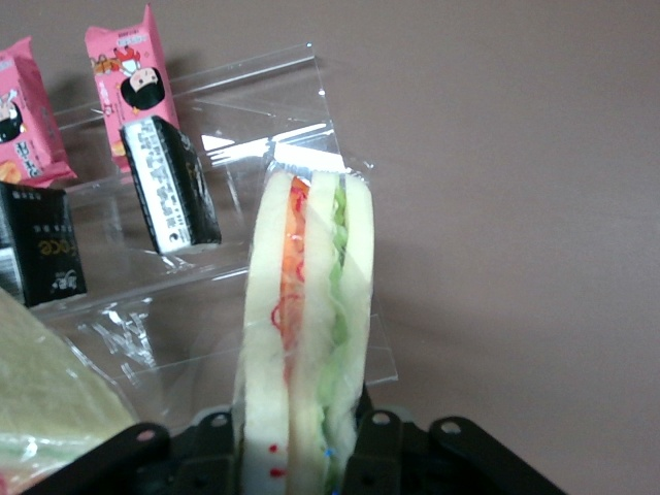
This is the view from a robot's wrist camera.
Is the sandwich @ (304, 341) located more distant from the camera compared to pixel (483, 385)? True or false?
False

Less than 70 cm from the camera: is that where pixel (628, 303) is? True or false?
True

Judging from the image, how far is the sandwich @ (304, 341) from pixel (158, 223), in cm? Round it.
13 cm

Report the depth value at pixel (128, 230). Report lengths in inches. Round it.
14 in

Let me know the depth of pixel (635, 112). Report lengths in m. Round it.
0.34 m

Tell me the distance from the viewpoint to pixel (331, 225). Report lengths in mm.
136 mm

